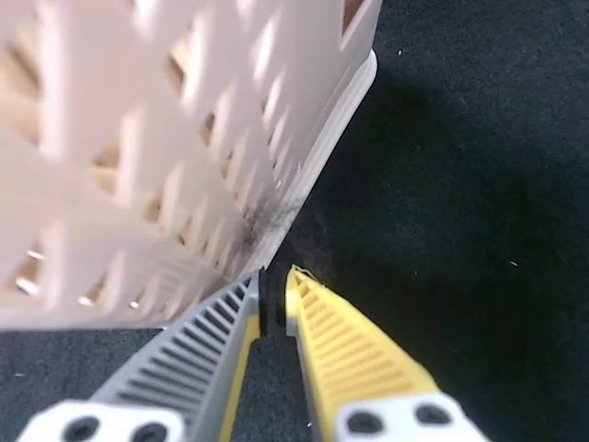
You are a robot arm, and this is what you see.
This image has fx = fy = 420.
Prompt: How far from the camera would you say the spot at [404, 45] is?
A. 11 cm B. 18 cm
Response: B.

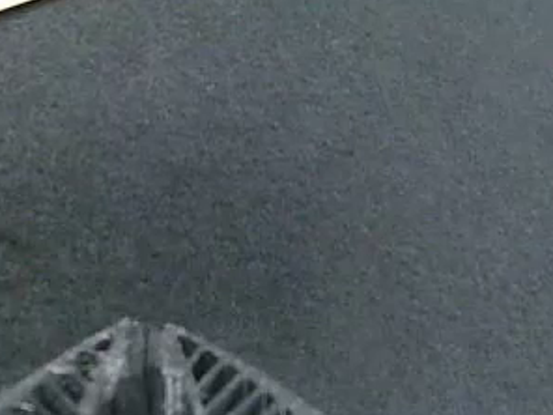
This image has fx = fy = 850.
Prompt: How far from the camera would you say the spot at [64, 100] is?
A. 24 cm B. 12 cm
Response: A.

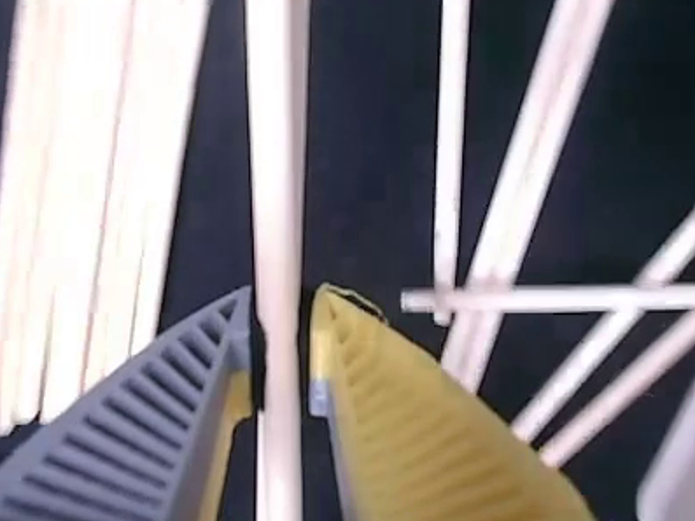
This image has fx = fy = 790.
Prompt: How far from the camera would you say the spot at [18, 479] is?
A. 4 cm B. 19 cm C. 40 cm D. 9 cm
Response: D.

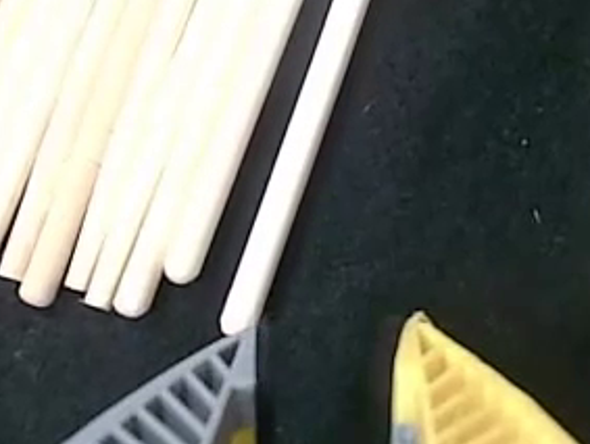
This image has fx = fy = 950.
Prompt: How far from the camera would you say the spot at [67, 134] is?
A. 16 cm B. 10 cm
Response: A.

